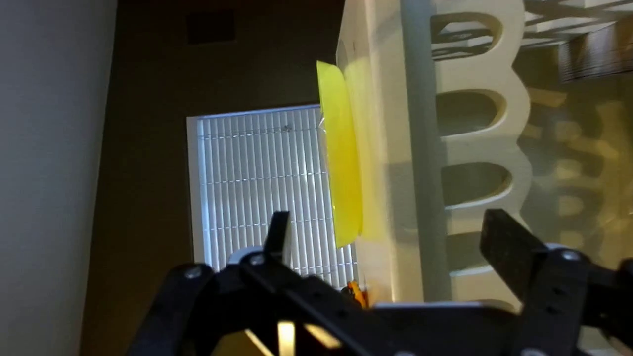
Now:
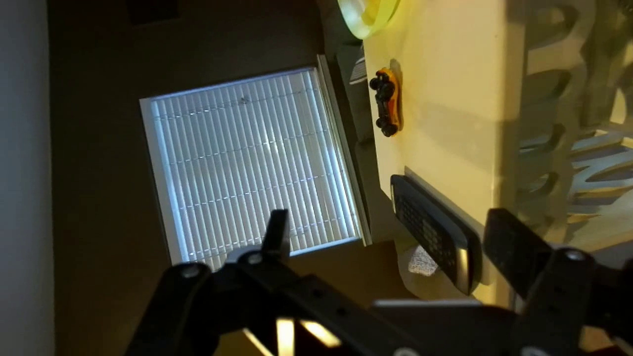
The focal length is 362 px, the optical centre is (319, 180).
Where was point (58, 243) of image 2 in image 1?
[95, 247]
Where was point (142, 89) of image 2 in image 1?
[191, 106]
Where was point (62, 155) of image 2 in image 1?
[110, 162]
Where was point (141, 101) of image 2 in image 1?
[188, 118]
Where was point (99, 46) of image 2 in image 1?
[157, 61]
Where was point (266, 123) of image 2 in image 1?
[306, 153]
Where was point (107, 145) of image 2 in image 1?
[151, 158]
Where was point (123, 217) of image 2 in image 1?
[157, 230]
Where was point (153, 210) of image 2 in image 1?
[184, 228]
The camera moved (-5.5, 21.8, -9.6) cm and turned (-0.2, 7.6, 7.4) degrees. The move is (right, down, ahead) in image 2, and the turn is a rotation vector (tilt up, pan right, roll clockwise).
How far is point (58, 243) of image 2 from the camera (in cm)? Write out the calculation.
Same point in image 1: (95, 247)
Lens distortion: small
Without the rotation = (95, 247) rotated by (0.2, -7.6, -7.4) degrees = (35, 286)
Disparity in y = 286 - 243 = 43 px
Pixels from centre = 286 - 180 = 106 px
Depth = (focal length * move down - pixels from centre * move ahead) / disparity = (362 * 21.8 - 106 * (-9.6)) / 43 = (7891.6 - (-1017.6)) / 43 = 8909.2 / 43 = 207.2 cm
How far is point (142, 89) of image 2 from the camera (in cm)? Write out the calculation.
Same point in image 1: (191, 106)
Lens distortion: small
Without the rotation = (191, 106) rotated by (0.2, -7.6, -7.4) degrees = (125, 122)
Disparity in y = 122 - 89 = 33 px
Pixels from centre = 122 - 180 = -58 px
Depth = (focal length * move down - pixels from centre * move ahead) / disparity = (362 * 21.8 - (-58) * (-9.6)) / 33 = (7891.6 - 556.8) / 33 = 7334.8 / 33 = 222.3 cm
